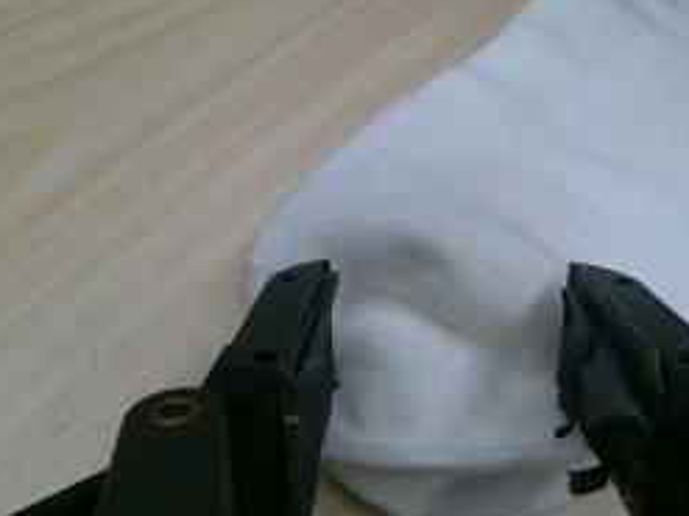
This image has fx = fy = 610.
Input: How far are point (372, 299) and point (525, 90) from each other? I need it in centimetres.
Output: Around 7.2 cm, point to point.
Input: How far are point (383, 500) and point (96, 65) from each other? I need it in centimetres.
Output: Around 12.2 cm, point to point.
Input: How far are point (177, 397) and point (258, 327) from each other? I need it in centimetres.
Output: Around 1.4 cm, point to point.
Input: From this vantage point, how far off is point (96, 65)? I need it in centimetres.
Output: That's 15.2 cm.
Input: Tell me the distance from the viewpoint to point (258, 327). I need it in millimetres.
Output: Its depth is about 78 mm.
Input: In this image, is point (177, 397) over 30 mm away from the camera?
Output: yes
